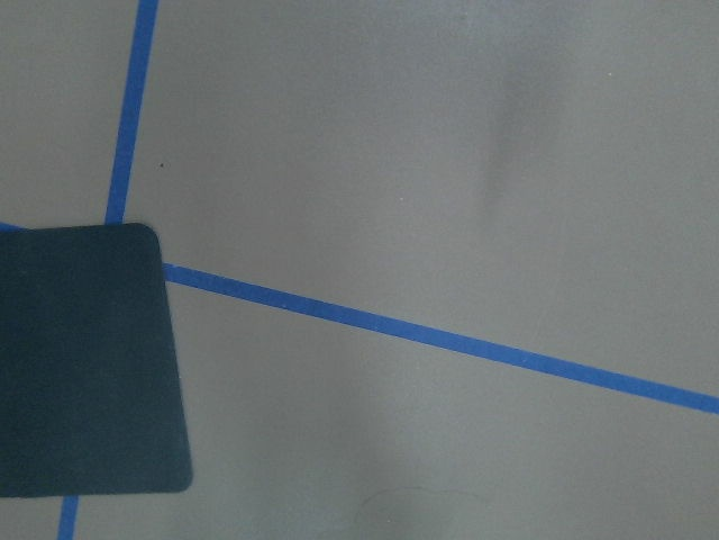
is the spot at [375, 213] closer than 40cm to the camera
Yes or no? yes
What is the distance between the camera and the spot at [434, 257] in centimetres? Looks like 28.4cm.
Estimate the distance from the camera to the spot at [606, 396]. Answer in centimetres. I'd estimate 29.8cm.
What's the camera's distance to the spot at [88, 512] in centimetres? Roughly 32.2cm.
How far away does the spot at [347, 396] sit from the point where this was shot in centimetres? The camera is 30.2cm from the spot at [347, 396].
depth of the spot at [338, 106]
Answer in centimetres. Roughly 26.9cm.
